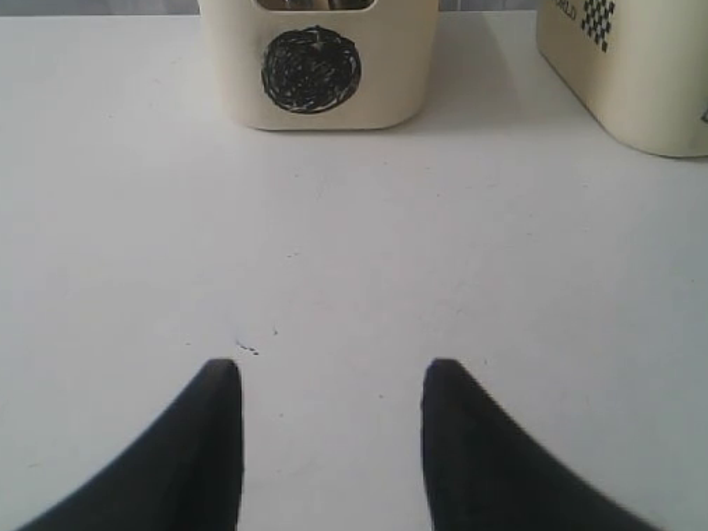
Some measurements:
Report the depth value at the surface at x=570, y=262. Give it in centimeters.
About 38.7 cm.
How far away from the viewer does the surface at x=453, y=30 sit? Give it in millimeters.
Maybe 648 mm.
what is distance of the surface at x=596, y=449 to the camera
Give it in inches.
It's 11.6 in away.
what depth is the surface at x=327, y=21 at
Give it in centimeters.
About 42.9 cm from the camera.
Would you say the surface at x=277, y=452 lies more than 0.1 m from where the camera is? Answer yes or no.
yes
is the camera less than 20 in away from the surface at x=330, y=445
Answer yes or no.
yes
